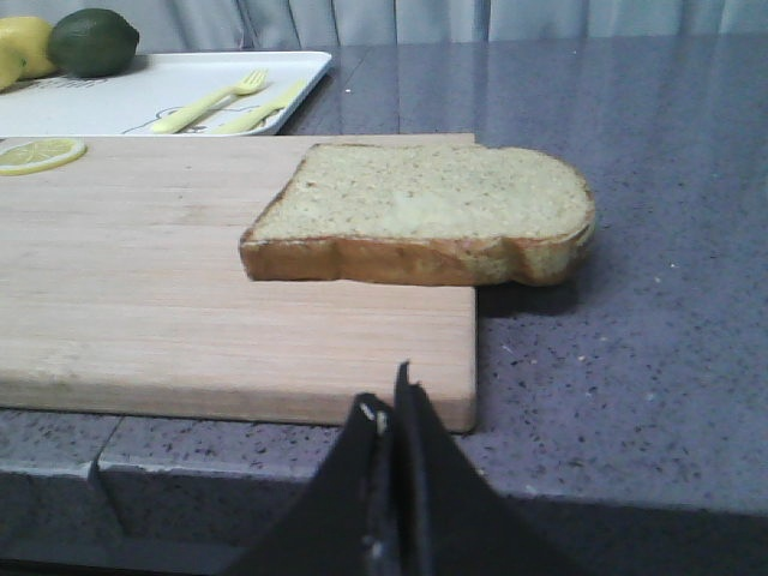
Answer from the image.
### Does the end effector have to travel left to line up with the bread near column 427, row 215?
no

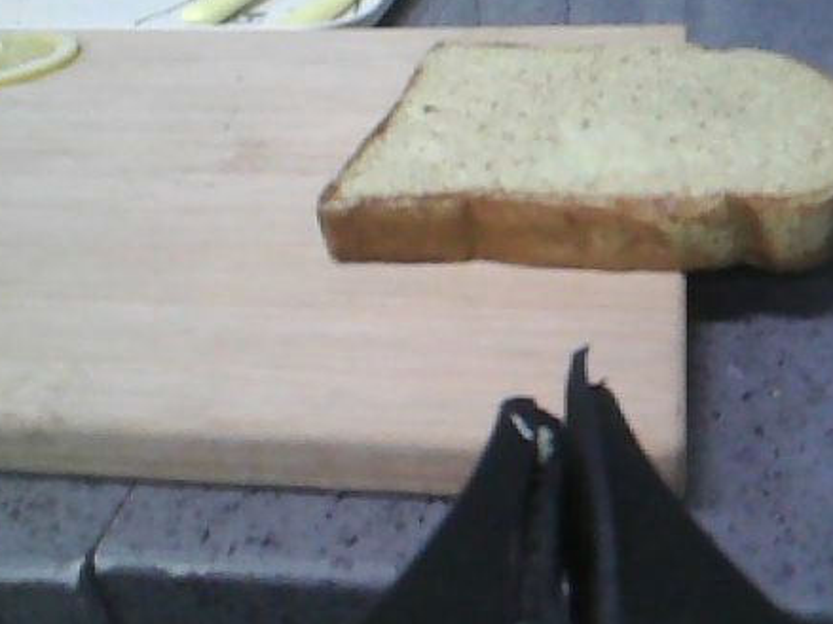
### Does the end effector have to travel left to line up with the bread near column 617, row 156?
no

